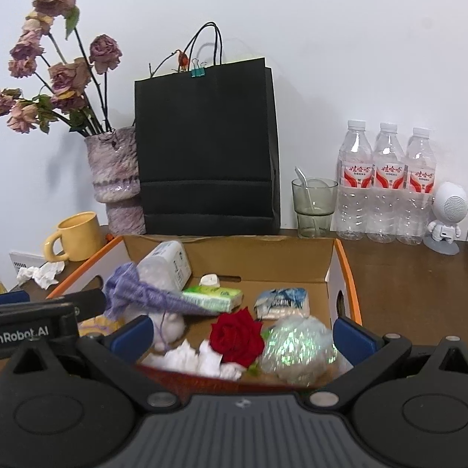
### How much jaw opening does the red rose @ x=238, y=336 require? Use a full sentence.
A grasp on the red rose @ x=238, y=336 requires a jaw opening of about 5.5 centimeters.

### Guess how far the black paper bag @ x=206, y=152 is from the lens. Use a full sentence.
The black paper bag @ x=206, y=152 has a depth from the camera of 43.6 centimeters.

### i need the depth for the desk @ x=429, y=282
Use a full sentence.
The distance between the lens and the desk @ x=429, y=282 is 36.3 centimeters.

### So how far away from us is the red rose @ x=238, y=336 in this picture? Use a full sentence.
In camera coordinates, the red rose @ x=238, y=336 has a depth of 25.0 centimeters.

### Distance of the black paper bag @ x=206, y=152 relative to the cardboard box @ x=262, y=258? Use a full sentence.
A string stretched from the cardboard box @ x=262, y=258 to the black paper bag @ x=206, y=152 would measure 20.3 centimeters.

